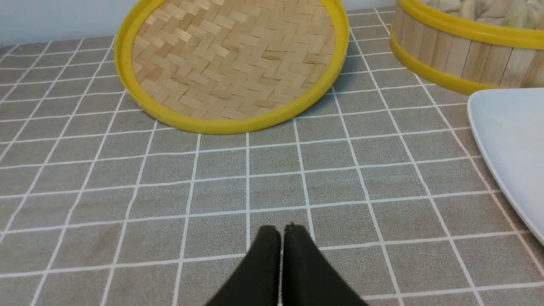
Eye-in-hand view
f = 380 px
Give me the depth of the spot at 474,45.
About 364mm
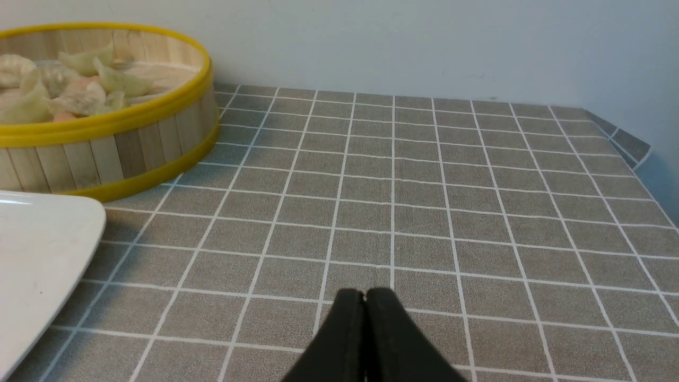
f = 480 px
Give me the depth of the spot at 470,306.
About 320mm
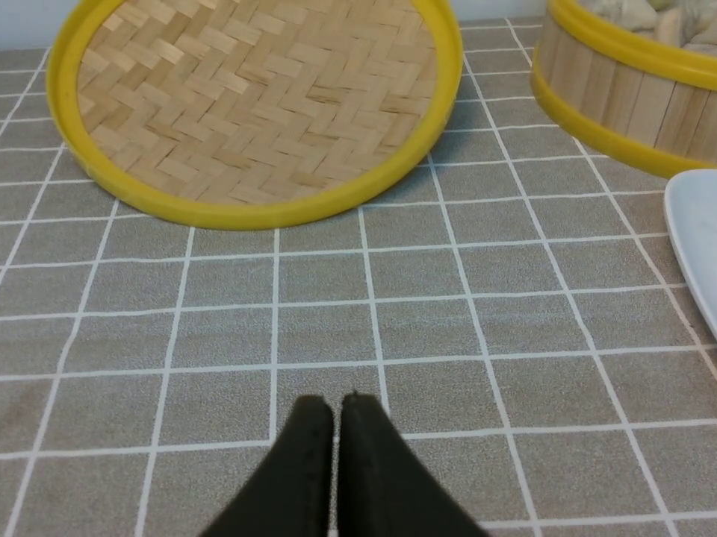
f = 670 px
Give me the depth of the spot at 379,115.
About 423mm
